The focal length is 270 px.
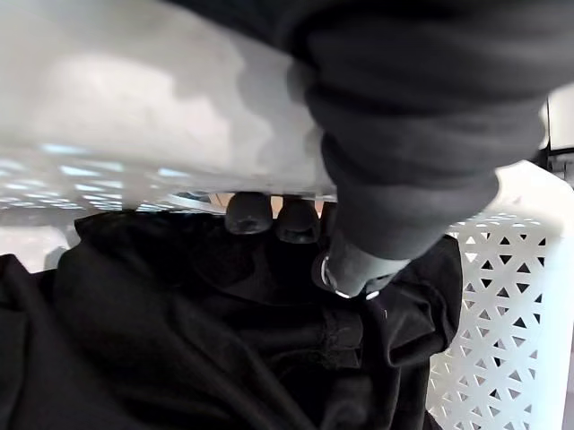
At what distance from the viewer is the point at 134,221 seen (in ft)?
0.52

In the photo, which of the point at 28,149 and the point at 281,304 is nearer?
the point at 28,149

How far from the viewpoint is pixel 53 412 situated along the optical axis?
0.311ft

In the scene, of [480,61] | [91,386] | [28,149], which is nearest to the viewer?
[480,61]

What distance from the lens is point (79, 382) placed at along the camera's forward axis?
0.337 feet

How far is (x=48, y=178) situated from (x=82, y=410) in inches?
3.31

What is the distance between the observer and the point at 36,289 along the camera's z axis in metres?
0.12

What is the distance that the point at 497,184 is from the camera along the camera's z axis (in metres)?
0.06

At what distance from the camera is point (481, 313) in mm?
217

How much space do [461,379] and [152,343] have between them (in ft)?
0.79

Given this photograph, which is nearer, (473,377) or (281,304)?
(281,304)

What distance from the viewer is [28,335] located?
0.351 feet

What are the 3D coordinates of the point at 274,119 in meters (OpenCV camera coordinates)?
(-0.004, -0.023, 0.061)

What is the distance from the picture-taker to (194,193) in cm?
11.5

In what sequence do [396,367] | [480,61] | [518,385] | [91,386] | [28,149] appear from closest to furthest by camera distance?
[480,61]
[28,149]
[91,386]
[396,367]
[518,385]

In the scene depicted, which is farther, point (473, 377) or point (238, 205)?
point (473, 377)

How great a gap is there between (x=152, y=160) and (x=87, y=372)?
9.5 centimetres

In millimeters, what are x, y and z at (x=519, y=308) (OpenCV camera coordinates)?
(162, 61, 195)

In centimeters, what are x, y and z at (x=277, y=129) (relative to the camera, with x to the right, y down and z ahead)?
(-0.4, -2.2, 6.3)

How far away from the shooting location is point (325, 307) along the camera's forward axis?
0.439 ft

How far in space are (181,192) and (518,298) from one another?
235 millimetres

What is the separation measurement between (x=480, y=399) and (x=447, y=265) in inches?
5.33

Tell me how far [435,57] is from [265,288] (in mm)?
118
